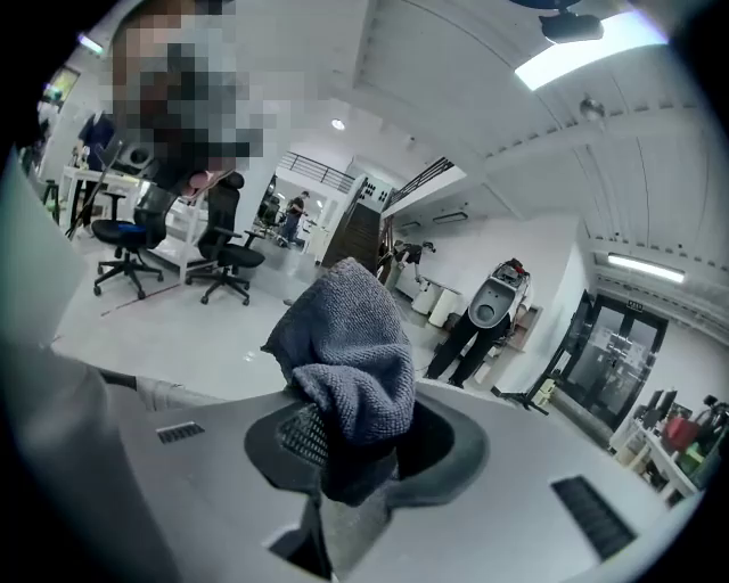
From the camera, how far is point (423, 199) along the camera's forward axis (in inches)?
145.81

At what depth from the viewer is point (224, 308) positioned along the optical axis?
4.253ft

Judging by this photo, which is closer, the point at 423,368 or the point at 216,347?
the point at 216,347

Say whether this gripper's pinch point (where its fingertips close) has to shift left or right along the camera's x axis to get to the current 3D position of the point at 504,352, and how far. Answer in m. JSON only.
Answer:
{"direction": "right", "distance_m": 1.729}

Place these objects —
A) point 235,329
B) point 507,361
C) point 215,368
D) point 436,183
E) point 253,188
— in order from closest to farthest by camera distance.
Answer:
1. point 215,368
2. point 235,329
3. point 253,188
4. point 507,361
5. point 436,183

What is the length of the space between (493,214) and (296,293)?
416.0 centimetres

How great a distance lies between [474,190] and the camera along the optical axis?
2.742 metres

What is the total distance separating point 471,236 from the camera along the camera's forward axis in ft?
11.878

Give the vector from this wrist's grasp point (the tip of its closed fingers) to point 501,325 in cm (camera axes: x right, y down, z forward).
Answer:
(126.3, 23.0, 127.8)

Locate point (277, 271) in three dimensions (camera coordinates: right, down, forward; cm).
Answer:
(-114.5, -29.5, 201.2)

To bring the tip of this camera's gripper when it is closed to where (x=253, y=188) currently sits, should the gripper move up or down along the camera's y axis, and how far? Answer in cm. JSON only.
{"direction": "up", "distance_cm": 127.8}

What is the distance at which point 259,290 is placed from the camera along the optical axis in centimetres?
193.9

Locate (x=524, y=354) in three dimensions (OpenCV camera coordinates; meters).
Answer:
(2.125, 0.814, 1.810)

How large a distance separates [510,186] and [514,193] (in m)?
0.158

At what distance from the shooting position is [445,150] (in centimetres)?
186.9

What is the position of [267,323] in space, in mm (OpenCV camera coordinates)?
(-928, 265, 1438)

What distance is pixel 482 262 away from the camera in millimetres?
3098

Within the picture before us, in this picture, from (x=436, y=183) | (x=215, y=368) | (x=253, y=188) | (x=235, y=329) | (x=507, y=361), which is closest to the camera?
(x=215, y=368)

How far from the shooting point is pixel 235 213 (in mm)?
1475

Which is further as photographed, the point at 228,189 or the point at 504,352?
the point at 504,352

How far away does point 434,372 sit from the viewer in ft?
5.760

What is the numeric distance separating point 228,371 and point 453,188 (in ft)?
12.696

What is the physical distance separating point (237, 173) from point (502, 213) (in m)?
4.448

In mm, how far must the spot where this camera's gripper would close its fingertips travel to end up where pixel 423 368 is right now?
2286

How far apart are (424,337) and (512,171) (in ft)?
9.530

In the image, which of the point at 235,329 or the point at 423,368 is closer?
the point at 235,329

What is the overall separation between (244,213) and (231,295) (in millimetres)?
954
